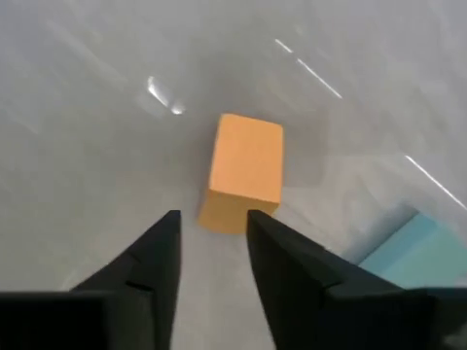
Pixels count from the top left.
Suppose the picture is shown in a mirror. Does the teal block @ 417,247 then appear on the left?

Yes.

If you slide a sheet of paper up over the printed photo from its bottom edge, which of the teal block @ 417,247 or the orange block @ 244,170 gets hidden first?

The teal block.

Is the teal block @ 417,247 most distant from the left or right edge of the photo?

Left.

